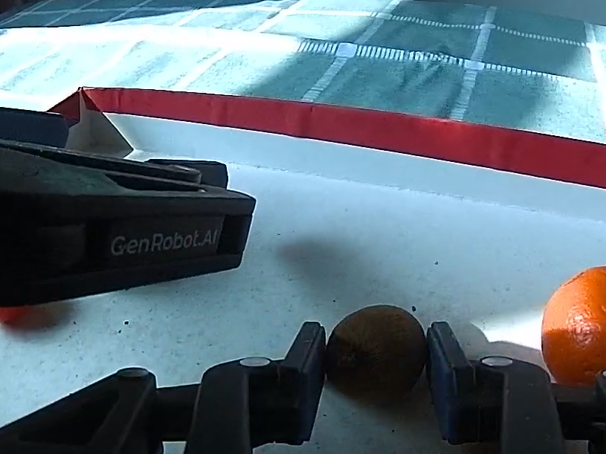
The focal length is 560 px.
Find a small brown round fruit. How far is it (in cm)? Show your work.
Pixel: (375, 357)
Edge pixels: (375, 305), (375, 397)
Size in pixels = 397 - 305 = 92 px
Actual size ~ 2.3 cm
Distance from the camera = focal length * actual size / size in pixels = 560 * 2.3 / 92 = 14.0 cm
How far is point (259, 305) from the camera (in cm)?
19.1
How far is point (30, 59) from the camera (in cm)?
41.0
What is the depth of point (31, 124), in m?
0.170
